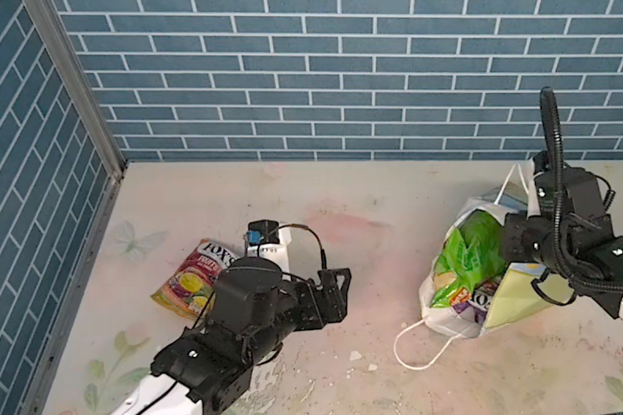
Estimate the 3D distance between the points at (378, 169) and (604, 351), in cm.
57.3
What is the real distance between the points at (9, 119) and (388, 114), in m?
0.669
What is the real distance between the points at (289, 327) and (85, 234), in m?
0.692
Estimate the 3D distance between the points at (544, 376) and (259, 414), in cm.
45.9
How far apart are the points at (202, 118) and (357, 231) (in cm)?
40.5
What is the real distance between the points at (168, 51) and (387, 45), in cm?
40.7
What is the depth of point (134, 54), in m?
1.088
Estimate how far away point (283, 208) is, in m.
1.177
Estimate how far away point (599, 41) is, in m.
1.065
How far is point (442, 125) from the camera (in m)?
1.212
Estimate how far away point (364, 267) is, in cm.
107.8
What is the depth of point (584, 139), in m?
1.234
